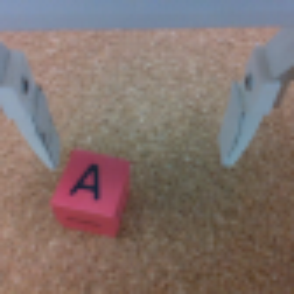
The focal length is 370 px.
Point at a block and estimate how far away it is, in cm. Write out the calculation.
Pixel: (92, 194)
Edges: (60, 184), (124, 200)
Size in pixels = sqrt((124 - 60)^2 + (200 - 184)^2) = 66 px
True size ≈ 3.6 cm
Depth = focal length * true size / size in pixels = 370 * 3.6 / 66 = 20.2 cm
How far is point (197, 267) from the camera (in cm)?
20.9
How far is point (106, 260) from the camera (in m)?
0.210
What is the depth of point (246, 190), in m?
0.235
